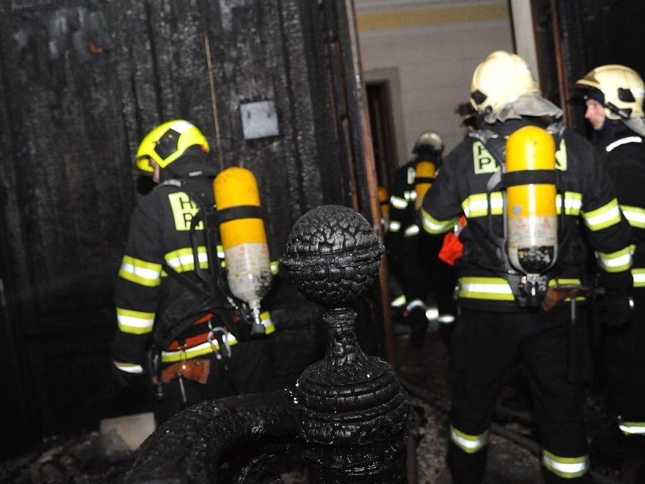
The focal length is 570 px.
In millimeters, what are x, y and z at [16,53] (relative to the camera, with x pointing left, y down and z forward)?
(2266, -1394, 4159)

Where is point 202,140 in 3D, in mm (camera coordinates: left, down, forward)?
(628, -526, 2947)

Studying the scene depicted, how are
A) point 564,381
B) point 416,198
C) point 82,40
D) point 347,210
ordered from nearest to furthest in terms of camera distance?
point 347,210 → point 564,381 → point 82,40 → point 416,198

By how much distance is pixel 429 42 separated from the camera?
8686 mm

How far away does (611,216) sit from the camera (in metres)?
2.73

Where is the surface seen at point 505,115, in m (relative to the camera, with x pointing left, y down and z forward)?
(-0.89, -0.62, 2.81)

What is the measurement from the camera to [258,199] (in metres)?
2.68

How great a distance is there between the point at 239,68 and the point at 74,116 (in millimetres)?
1283

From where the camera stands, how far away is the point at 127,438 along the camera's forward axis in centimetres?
407

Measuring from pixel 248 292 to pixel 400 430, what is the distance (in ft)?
5.09

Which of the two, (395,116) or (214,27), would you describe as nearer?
(214,27)

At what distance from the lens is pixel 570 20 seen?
14.7 ft

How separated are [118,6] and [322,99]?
165cm

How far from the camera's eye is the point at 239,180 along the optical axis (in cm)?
262

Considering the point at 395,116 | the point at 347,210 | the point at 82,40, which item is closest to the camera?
the point at 347,210

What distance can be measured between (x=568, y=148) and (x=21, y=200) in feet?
12.3

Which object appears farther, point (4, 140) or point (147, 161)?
point (4, 140)

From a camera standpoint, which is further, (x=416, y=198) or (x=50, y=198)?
(x=416, y=198)

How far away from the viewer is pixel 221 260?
9.23 feet

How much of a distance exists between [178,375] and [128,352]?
0.89 ft

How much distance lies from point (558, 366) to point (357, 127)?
2003 mm

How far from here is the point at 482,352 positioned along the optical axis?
9.32 ft

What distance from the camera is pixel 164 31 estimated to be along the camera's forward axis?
4210mm
